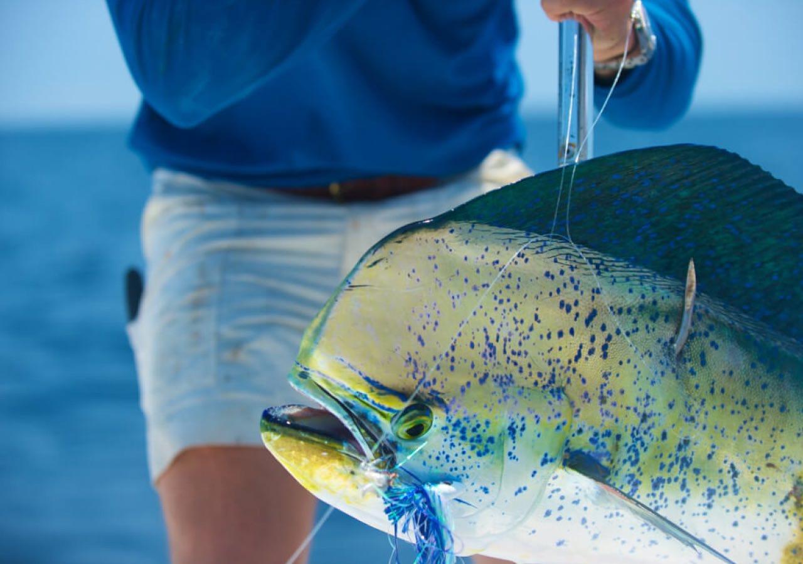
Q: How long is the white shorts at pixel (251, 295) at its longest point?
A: 0.43m or so.
